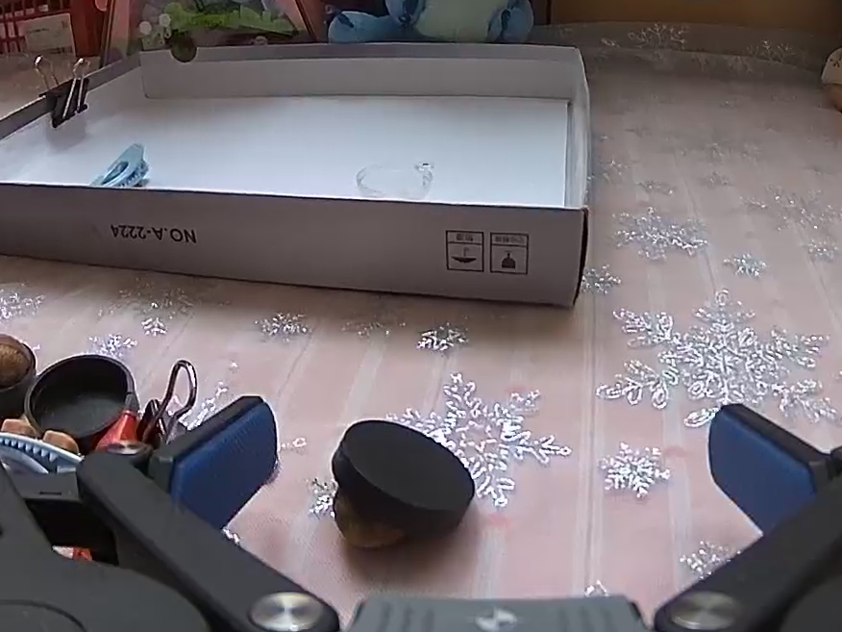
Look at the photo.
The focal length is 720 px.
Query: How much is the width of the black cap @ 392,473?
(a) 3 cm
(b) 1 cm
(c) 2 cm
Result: a
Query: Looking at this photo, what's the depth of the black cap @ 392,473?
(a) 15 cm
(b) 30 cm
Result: a
